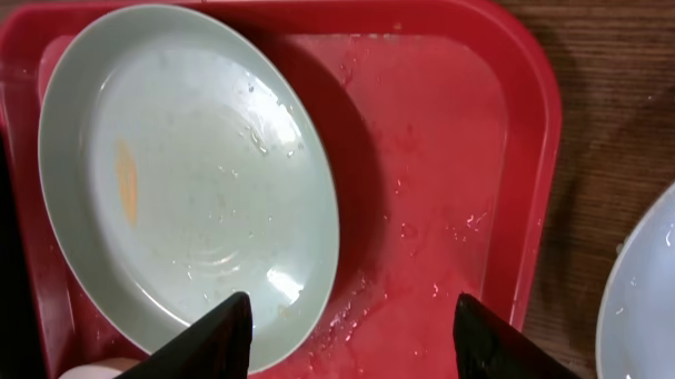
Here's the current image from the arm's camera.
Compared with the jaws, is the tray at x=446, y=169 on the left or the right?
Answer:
right
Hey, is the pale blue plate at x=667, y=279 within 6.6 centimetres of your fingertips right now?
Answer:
no
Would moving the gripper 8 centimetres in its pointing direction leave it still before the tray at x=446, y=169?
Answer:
no
